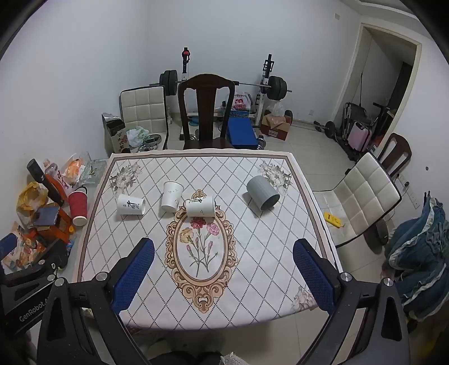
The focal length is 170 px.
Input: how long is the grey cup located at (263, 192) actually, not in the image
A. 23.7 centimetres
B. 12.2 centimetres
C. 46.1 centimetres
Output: B.
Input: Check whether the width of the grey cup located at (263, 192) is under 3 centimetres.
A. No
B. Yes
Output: A.
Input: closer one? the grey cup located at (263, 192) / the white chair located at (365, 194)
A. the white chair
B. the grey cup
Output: B.
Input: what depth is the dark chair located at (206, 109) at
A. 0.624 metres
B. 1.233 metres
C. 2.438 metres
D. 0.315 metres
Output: B.
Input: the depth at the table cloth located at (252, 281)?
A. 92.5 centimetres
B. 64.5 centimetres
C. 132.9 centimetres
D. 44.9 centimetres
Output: D.
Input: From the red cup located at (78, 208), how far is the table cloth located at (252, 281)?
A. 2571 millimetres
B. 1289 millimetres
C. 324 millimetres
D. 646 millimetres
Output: D.
